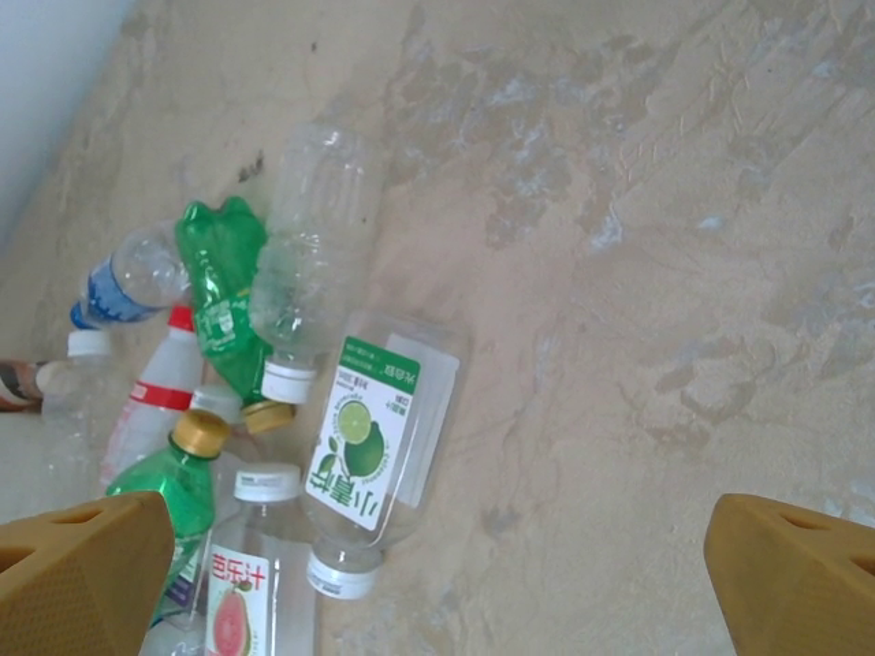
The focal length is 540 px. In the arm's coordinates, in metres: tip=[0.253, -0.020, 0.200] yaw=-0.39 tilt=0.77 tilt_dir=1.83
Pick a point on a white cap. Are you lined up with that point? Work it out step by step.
White cap: pixel (268, 481)
Spot straight below the gripper: (642, 436)
Error right in the picture ≈ -0.210 m
Error up in the picture ≈ -0.033 m
Picture right, in the arm's axes = (cos(yaw), sin(yaw)) = (cos(-0.39), sin(-0.39)) = (0.925, -0.380)
Picture up, in the arm's axes = (-sin(yaw), cos(yaw)) = (0.380, 0.925)
Move = error right × picture right + error up × picture up = -0.210 × (0.925, -0.380) + (-0.033) × (0.380, 0.925) = (-0.207, 0.049) m
New position = tip + move = (0.253, -0.020) + (-0.207, 0.049) = (0.046, 0.029) m
Distance to move = √((-0.207)² + 0.049²) = 0.213 m
Lined up (within 0.02 m)? 0.213 ≥ 0.02, so no
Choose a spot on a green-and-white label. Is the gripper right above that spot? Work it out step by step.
Green-and-white label: pixel (375, 381)
Spot straight below the gripper: (642, 436)
Error right in the picture ≈ -0.126 m
Error up in the picture ≈ 0.026 m
Picture right, in the arm's axes = (cos(yaw), sin(yaw)) = (cos(-0.39), sin(-0.39)) = (0.925, -0.380)
Picture up, in the arm's axes = (-sin(yaw), cos(yaw)) = (0.380, 0.925)
Move = error right × picture right + error up × picture up = -0.126 × (0.925, -0.380) + 0.026 × (0.380, 0.925) = (-0.107, 0.072) m
New position = tip + move = (0.253, -0.020) + (-0.107, 0.072) = (0.146, 0.052) m
Distance to move = √((-0.107)² + 0.072²) = 0.129 m
Lined up (within 0.02 m)? 0.129 ≥ 0.02, so no
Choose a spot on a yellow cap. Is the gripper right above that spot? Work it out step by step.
Yellow cap: pixel (201, 433)
Spot straight below the gripper: (642, 436)
Error right in the picture ≈ -0.233 m
Error up in the picture ≈ -0.004 m
Picture right, in the arm's axes = (cos(yaw), sin(yaw)) = (cos(-0.39), sin(-0.39)) = (0.925, -0.380)
Picture up, in the arm's axes = (-sin(yaw), cos(yaw)) = (0.380, 0.925)
Move = error right × picture right + error up × picture up = -0.233 × (0.925, -0.380) + (-0.004) × (0.380, 0.925) = (-0.217, 0.085) m
New position = tip + move = (0.253, -0.020) + (-0.217, 0.085) = (0.036, 0.065) m
Distance to move = √((-0.217)² + 0.085²) = 0.233 m
Lined up (within 0.02 m)? 0.233 ≥ 0.02, so no
